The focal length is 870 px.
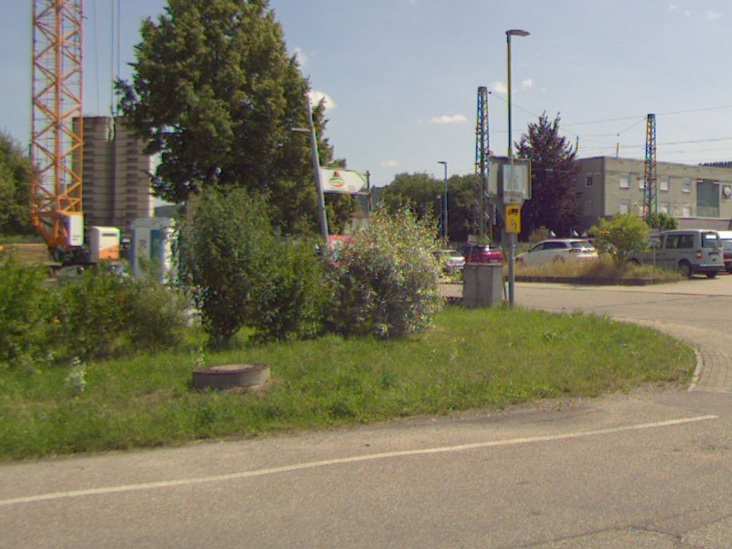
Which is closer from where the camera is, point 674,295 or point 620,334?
point 620,334

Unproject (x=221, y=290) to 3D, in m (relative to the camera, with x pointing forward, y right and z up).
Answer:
(14.28, -2.15, -0.23)

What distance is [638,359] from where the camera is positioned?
36.6 feet

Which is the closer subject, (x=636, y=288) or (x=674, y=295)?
(x=674, y=295)

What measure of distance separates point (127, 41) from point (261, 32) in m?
4.06

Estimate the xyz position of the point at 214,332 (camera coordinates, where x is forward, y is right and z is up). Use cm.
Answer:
(1434, -224, -85)

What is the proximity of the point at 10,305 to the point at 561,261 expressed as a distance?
2519 cm

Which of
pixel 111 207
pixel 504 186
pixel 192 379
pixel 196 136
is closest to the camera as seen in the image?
pixel 192 379

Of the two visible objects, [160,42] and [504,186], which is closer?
[504,186]

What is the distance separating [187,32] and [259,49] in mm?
2334

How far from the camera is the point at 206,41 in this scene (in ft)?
96.8

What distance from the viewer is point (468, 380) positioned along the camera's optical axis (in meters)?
9.52

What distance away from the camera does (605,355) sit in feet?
37.2

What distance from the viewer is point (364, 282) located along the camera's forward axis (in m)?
15.4

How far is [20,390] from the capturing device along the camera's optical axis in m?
9.91

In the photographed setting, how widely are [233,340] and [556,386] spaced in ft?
19.7

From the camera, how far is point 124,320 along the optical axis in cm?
1339

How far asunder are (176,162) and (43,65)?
10.2m

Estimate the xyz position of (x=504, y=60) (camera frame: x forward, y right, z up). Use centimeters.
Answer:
(1993, 319, 478)

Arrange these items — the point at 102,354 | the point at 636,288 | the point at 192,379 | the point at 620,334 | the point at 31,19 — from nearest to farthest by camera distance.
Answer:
1. the point at 192,379
2. the point at 102,354
3. the point at 620,334
4. the point at 636,288
5. the point at 31,19

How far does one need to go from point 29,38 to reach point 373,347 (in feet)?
102

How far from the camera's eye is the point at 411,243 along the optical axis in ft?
50.5

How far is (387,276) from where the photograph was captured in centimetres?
1510
